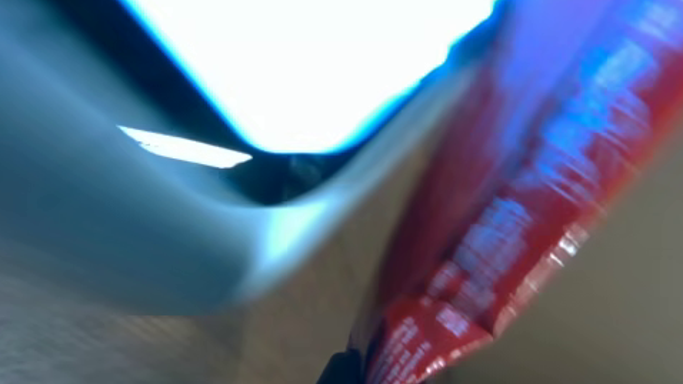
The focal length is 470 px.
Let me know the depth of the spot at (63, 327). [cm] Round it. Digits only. 11
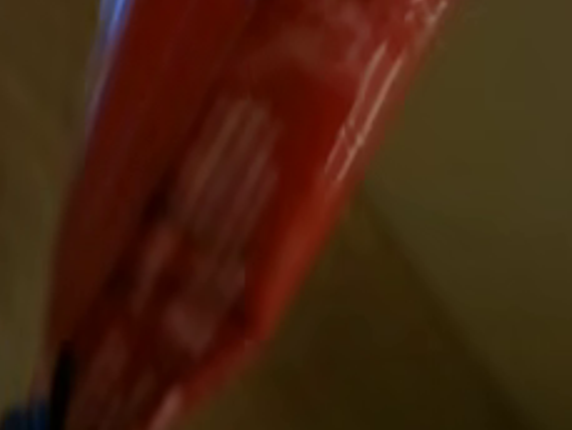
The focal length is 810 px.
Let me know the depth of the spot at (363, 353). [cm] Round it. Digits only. 48
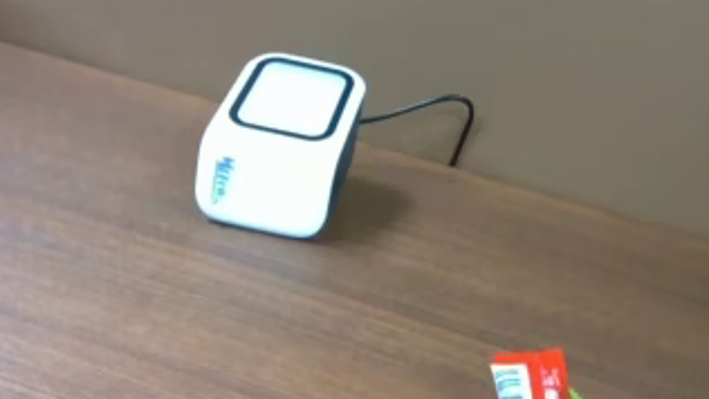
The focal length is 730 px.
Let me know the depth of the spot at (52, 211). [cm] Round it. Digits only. 50
